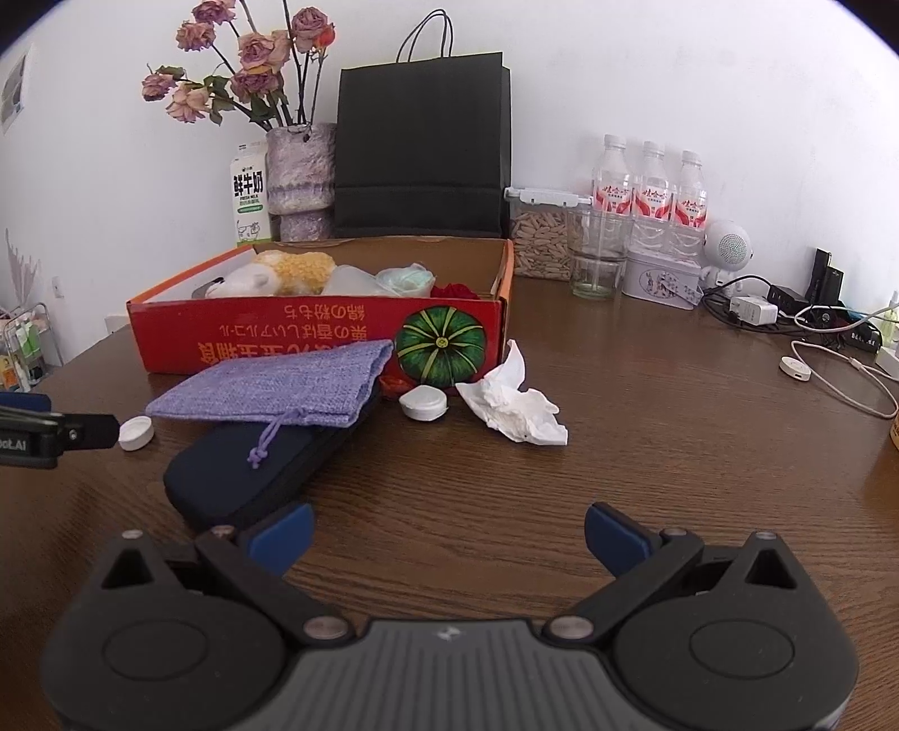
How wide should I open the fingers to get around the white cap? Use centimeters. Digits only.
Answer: 2.8
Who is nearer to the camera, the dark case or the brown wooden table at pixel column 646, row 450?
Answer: dark case
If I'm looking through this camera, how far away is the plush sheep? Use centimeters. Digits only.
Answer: 36.5
